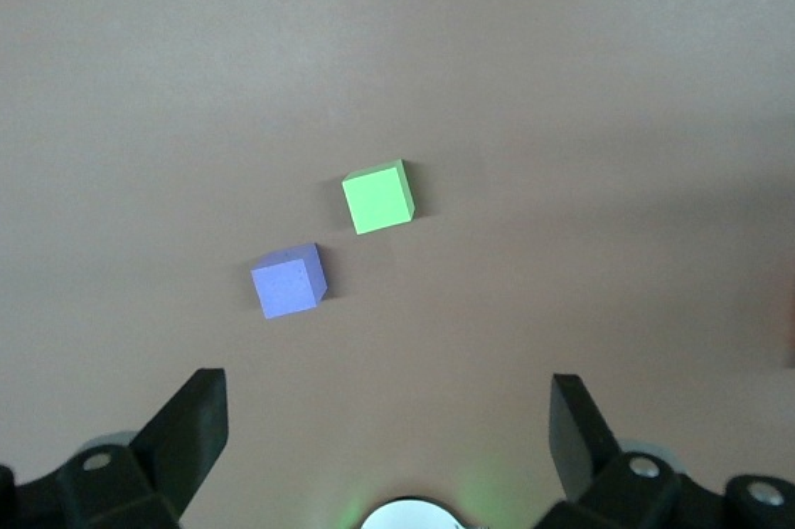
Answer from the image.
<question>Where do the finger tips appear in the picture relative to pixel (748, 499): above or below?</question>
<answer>above</answer>
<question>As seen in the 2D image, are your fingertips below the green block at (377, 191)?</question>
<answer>yes</answer>
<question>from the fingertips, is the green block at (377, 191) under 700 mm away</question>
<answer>yes</answer>
